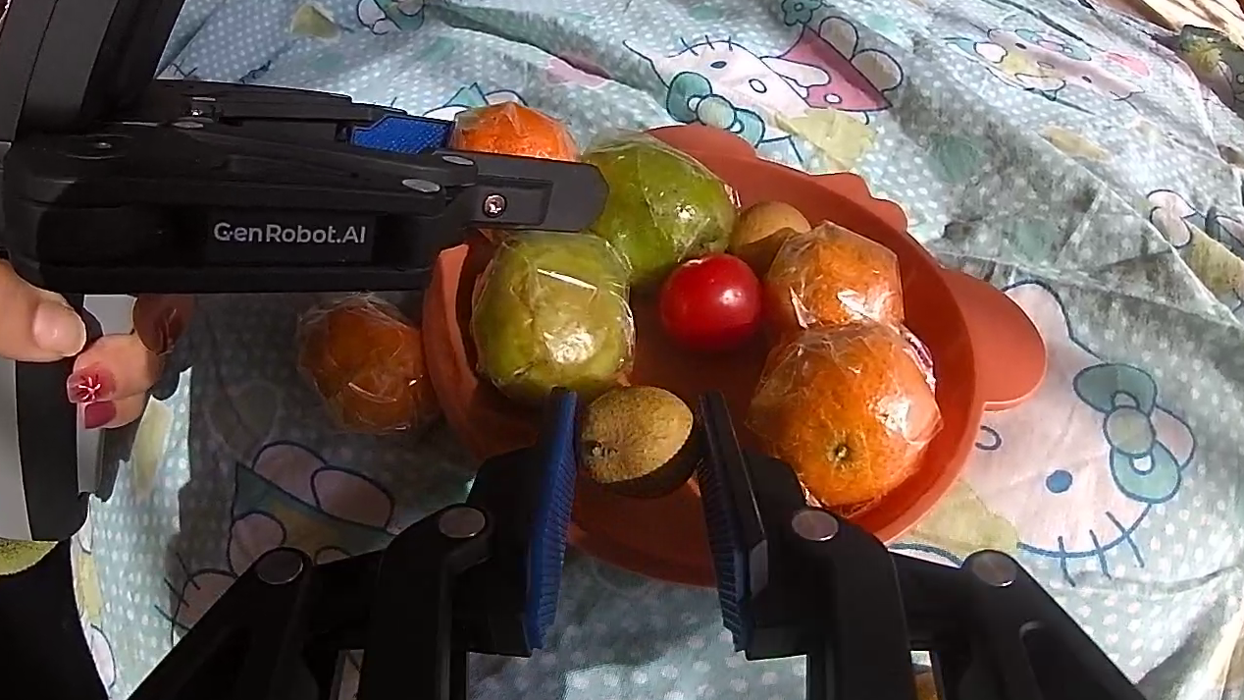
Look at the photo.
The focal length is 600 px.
Q1. Treated as a south-up map, would the brown kiwi seen at (633,438) lie to the south of the red tomato seen at (708,300)?
A1. No.

Q2. If the camera were level and pointing due south, would the orange plate seen at (958,340) be toward the east or west?
A2. West.

